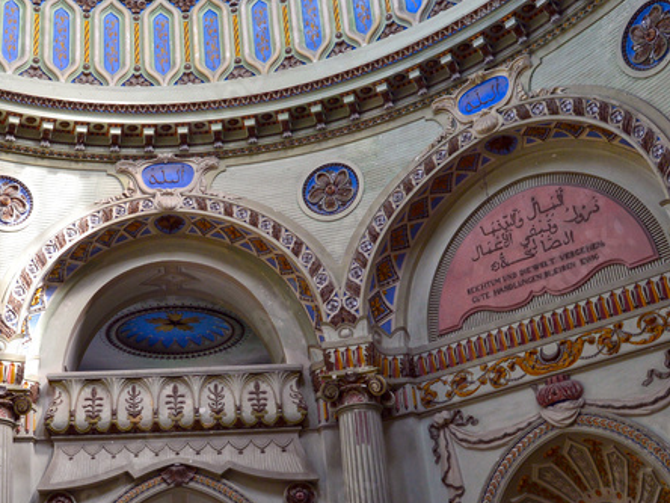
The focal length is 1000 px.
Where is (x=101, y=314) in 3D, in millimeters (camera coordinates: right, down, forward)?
(-3539, 961, 14896)

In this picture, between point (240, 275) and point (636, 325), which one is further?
point (240, 275)

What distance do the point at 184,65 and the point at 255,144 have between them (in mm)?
1840

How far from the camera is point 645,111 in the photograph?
41.0ft

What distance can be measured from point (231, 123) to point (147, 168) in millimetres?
1420

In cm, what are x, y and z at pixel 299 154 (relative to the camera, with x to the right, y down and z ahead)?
(-55, -142, 1495)

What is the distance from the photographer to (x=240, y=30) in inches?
625

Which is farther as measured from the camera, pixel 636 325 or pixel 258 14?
pixel 258 14

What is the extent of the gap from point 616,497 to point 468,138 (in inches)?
192

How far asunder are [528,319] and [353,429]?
8.50ft

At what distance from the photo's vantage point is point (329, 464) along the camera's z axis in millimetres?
13320

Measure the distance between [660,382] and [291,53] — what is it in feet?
23.6

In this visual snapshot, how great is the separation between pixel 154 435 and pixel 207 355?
14.8 ft

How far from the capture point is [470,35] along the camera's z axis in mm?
14124

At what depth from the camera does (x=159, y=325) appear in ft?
55.4

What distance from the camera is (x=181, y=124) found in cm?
1481

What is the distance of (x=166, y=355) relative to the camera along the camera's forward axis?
58.8 feet

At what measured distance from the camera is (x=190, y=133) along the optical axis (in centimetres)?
1487

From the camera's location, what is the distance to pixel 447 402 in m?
13.3

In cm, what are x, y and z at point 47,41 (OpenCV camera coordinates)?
(-443, -326, 1516)

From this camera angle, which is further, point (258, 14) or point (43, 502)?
point (258, 14)
